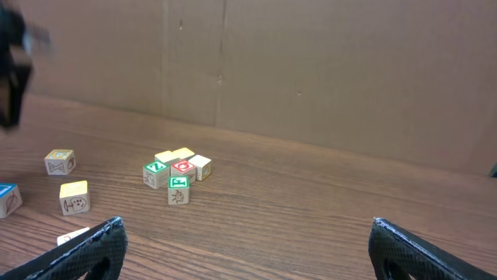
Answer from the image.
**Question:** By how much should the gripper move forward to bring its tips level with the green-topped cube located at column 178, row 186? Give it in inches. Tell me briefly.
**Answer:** It's 9.3 in.

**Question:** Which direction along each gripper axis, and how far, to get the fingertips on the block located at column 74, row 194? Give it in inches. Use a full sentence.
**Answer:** It's 8.8 in to the left, 5.1 in down and 7.6 in forward in the gripper's frame.

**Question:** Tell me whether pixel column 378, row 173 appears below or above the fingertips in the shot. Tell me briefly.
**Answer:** Pixel column 378, row 173 appears above the fingertips in the shot.

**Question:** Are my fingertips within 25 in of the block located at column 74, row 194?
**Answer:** Yes.

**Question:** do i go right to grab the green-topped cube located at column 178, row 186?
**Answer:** No.

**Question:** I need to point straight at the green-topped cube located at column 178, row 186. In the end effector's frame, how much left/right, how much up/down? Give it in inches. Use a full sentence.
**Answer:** It's 4.0 in to the left and 5.7 in down in the gripper's frame.

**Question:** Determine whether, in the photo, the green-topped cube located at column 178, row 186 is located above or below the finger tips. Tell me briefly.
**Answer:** The green-topped cube located at column 178, row 186 appears above the finger tips in the photo.

